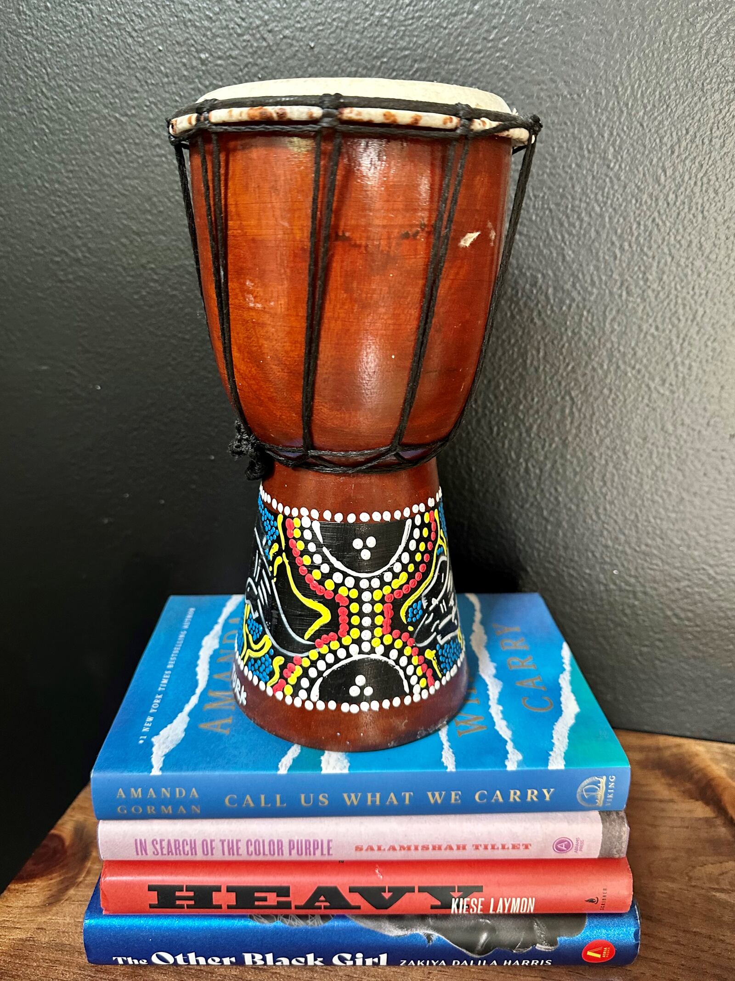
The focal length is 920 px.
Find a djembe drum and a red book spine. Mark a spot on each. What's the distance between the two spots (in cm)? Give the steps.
Djembe drum: pixel (350, 378), depth ≈ 36.3 cm
Red book spine: pixel (366, 886), depth ≈ 39.3 cm
Gap in the image plane ≈ 21.4 cm
Depth gap = 39.3 - 36.3 = 3.0 cm
Distance = √(gap in the image plane² + depth gap²) = √(21.4² + 3.0²) = 21.6 cm
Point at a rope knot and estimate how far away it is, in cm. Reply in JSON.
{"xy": [250, 452], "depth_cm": 40.5}
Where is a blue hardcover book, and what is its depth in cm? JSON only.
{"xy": [363, 939], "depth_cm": 39.3}
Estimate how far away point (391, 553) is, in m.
0.400
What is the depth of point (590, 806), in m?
0.398
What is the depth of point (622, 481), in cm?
51.7
